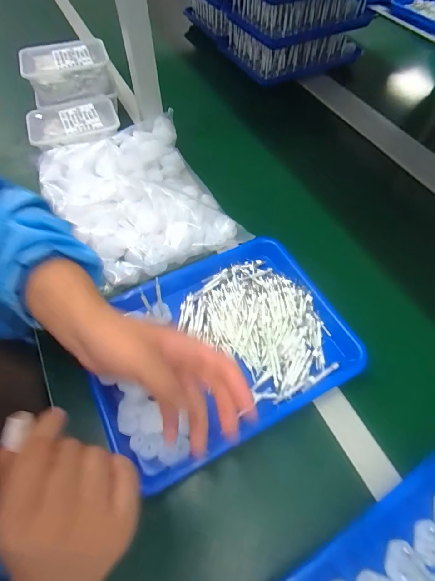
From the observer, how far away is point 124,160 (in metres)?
0.61

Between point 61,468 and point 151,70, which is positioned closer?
point 61,468

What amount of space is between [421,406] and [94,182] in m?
0.75

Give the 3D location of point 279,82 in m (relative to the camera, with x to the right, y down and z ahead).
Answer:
(0.148, -0.495, 0.809)

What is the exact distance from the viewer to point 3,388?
0.34 metres

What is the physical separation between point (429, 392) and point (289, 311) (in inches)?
16.36

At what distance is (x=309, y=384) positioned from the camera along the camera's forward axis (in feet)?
1.42

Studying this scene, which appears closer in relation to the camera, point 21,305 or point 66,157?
point 21,305

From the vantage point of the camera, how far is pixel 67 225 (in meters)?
0.36

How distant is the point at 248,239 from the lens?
1.785ft

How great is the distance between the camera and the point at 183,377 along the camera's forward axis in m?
0.28

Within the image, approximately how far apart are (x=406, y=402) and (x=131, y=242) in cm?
62.5

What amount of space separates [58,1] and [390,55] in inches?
43.61

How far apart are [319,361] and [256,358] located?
0.276ft

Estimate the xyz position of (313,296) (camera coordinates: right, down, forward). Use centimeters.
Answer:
(13.8, 0.9, 48.4)

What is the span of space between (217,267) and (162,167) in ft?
0.79

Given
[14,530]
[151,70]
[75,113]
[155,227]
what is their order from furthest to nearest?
1. [75,113]
2. [151,70]
3. [155,227]
4. [14,530]

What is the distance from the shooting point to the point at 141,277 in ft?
1.73

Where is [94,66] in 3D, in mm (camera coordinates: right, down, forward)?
(-236, -429, 650)

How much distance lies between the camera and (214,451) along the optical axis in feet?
1.23

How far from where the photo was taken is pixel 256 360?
447 millimetres

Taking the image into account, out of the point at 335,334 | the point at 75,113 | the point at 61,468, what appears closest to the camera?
the point at 61,468

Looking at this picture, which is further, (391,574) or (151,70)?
(151,70)
